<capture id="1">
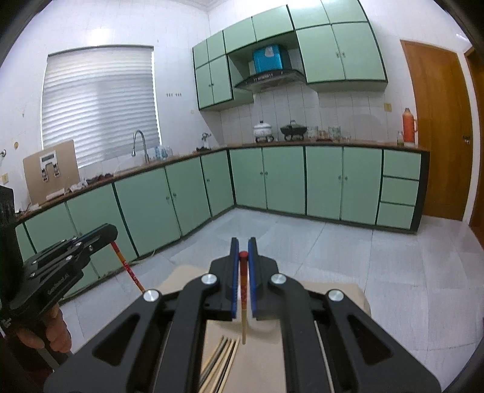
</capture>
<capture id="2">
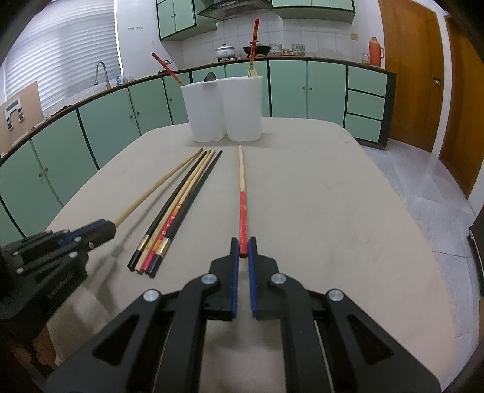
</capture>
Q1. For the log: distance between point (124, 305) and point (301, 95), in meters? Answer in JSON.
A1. {"value_m": 1.82}

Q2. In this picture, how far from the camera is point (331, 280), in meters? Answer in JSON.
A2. {"value_m": 0.12}

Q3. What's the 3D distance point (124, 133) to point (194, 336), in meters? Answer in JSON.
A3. {"value_m": 1.67}

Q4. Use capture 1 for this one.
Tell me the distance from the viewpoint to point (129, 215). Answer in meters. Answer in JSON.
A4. {"value_m": 1.32}

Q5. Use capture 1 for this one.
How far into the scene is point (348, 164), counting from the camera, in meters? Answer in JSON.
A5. {"value_m": 1.40}

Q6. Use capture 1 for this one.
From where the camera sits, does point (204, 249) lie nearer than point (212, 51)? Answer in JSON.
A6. {"value": true}

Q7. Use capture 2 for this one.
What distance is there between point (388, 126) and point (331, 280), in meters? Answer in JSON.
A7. {"value_m": 1.82}

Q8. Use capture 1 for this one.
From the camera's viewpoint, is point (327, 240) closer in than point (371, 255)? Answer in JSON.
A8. {"value": false}

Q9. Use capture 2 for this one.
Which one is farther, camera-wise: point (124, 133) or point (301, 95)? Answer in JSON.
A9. {"value": "point (301, 95)"}

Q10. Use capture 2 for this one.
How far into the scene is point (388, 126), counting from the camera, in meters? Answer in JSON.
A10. {"value_m": 1.21}

